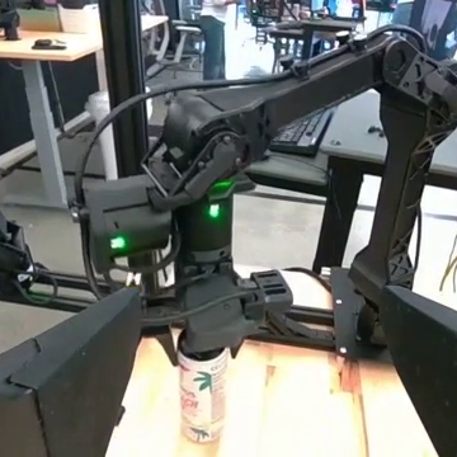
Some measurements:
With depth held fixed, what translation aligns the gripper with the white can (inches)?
Left 1.5 inches / down 10.9 inches
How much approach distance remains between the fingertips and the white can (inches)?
Approximately 10.4 inches
